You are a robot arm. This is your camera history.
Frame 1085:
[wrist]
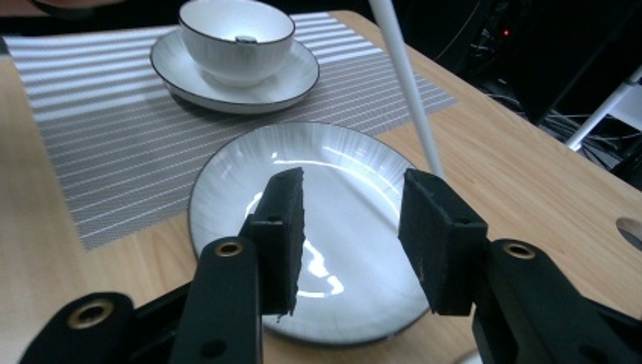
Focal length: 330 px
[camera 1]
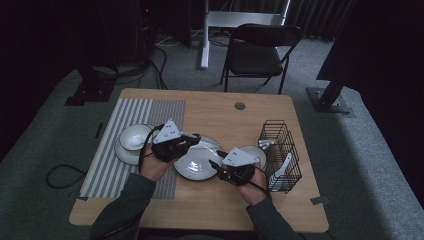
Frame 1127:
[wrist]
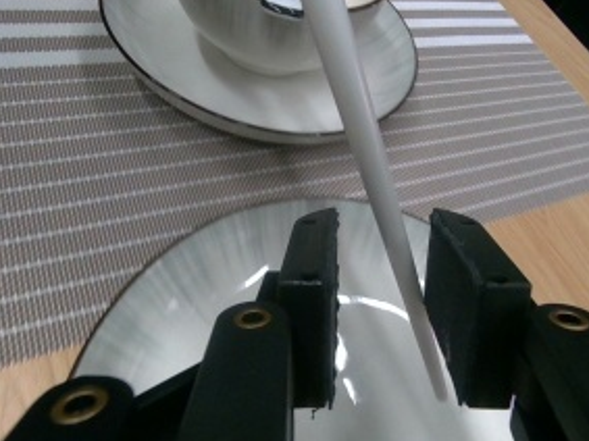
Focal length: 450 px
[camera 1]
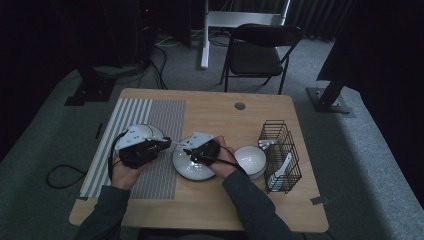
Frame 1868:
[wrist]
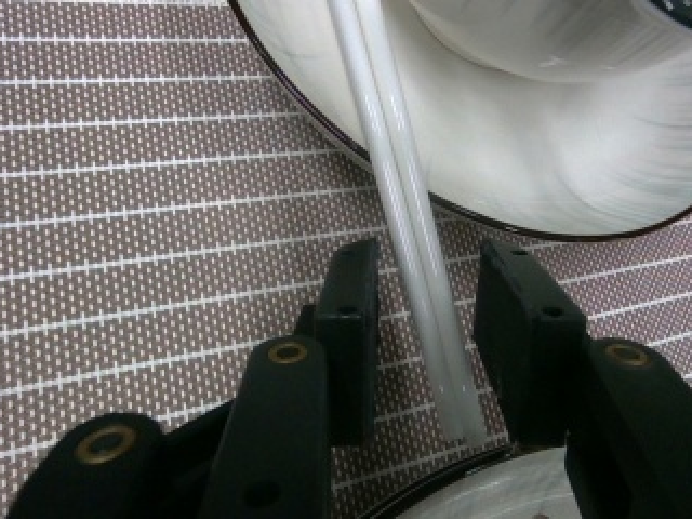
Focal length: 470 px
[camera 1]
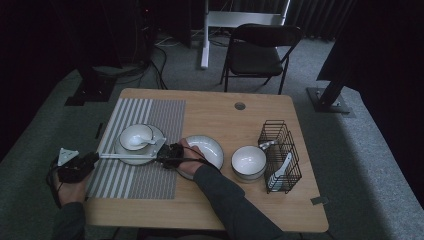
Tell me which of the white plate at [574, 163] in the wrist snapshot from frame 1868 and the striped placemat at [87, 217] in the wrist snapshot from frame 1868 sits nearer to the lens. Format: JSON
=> {"result": "striped placemat"}
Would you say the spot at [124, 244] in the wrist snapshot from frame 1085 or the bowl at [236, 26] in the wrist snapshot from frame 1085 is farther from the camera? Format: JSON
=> {"result": "bowl at [236, 26] in the wrist snapshot from frame 1085"}
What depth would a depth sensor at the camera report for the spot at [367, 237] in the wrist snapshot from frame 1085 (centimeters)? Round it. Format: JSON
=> {"result_cm": 25}
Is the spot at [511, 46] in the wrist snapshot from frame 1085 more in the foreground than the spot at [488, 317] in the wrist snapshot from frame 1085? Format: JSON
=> {"result": false}
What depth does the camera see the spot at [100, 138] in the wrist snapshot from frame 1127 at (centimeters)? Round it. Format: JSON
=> {"result_cm": 23}
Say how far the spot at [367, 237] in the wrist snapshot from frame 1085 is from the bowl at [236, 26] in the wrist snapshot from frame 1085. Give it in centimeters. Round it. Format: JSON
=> {"result_cm": 29}
